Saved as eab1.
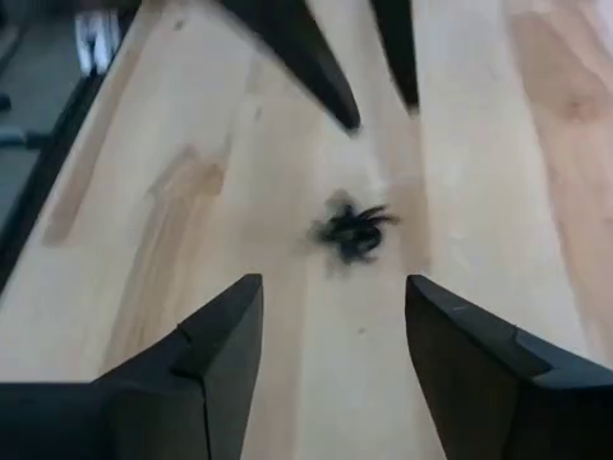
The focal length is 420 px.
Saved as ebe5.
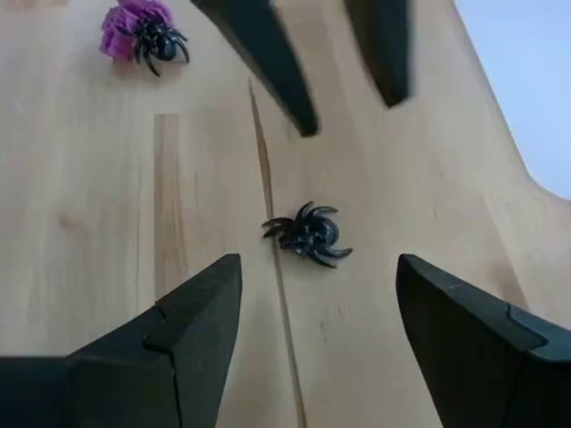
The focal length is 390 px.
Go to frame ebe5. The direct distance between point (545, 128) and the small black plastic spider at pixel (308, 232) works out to 12 cm.
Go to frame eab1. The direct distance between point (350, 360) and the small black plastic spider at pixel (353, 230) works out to 5 cm.
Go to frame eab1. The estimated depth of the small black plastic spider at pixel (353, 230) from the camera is 16 cm.
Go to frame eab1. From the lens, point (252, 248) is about 17 cm away.
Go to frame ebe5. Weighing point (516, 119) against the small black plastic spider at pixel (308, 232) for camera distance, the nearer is the small black plastic spider at pixel (308, 232).
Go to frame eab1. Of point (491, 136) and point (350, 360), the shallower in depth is point (350, 360).
